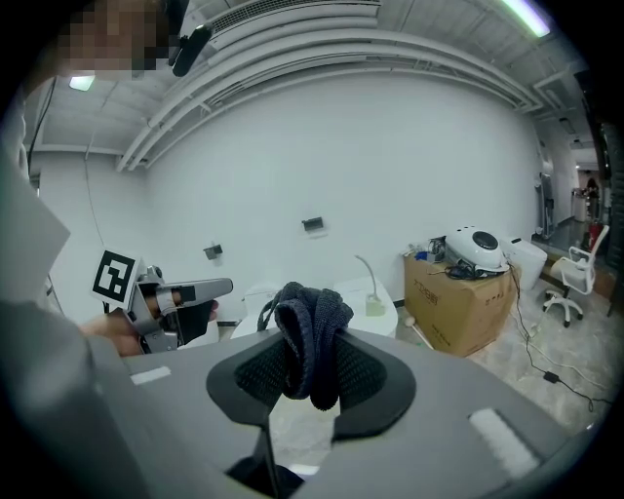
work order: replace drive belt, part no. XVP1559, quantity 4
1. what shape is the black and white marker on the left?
square
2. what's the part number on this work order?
the part number is XVP1559.
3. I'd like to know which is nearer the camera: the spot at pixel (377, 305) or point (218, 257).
The spot at pixel (377, 305)
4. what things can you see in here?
gripper jaws, dark cloth, cardboard box, white chair, black and white marker, cables, ceiling pipes
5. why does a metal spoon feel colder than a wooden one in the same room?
metal conducts heat away from your hand faster than wood does.
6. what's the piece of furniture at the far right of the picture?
a white office chair
